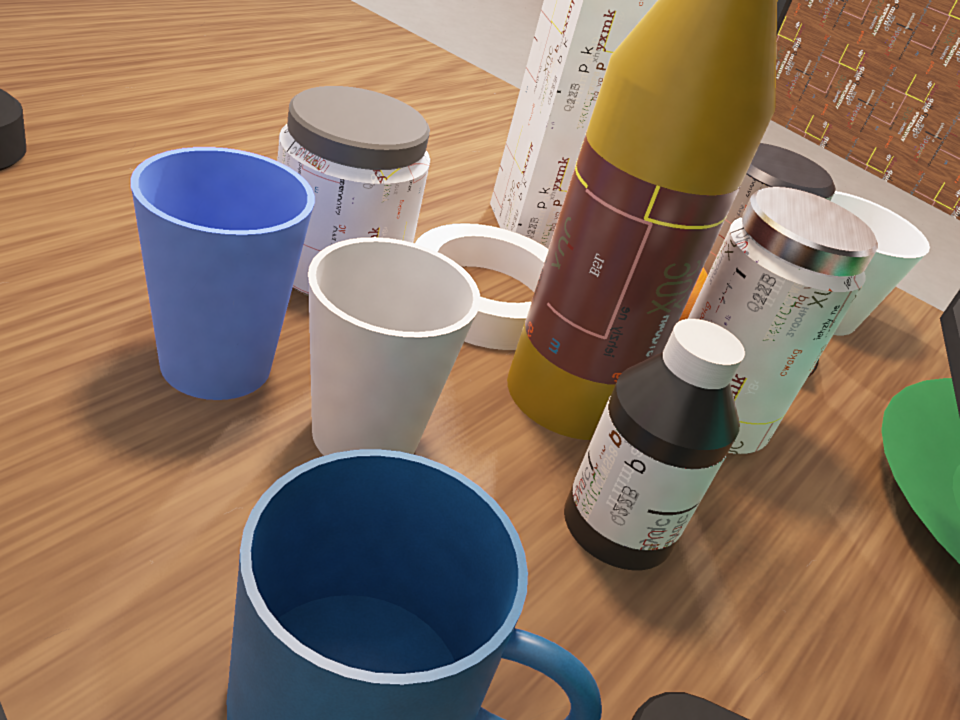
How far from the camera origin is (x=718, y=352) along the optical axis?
338mm

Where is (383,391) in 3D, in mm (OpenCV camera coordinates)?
(-41, 13, 359)

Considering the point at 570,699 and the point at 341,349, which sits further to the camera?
the point at 341,349

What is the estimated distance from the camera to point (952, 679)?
1.254 feet

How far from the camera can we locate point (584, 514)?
38.7cm

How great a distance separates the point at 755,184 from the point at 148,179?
330 mm

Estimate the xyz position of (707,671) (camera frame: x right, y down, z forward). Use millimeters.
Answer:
(96, 132, 355)

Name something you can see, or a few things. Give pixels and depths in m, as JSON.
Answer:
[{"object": "cup", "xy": [219, 271], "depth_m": 0.358}, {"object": "bottle", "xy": [657, 448], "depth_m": 0.346}]

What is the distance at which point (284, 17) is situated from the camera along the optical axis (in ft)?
2.872

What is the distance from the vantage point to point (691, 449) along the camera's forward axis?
0.342m

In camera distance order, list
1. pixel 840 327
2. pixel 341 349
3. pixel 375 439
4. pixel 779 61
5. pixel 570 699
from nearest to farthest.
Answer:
1. pixel 570 699
2. pixel 341 349
3. pixel 375 439
4. pixel 840 327
5. pixel 779 61

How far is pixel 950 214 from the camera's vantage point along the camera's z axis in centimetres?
350.8

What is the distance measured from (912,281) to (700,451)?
2.929 metres

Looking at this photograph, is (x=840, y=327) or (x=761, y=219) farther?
(x=840, y=327)

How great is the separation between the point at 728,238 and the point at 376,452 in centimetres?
23.2

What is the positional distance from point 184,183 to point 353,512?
0.627ft

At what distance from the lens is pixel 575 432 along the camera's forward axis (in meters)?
0.451

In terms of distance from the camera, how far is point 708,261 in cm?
52.8
